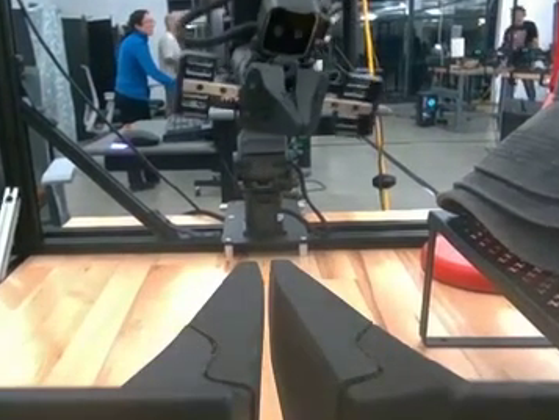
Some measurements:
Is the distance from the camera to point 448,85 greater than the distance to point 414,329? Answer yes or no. Yes
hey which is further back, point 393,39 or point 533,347 Point 393,39
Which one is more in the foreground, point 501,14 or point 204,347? Point 204,347
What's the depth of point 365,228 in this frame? 0.81 m
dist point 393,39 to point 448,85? 0.70 m
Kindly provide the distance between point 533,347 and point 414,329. 0.11 m
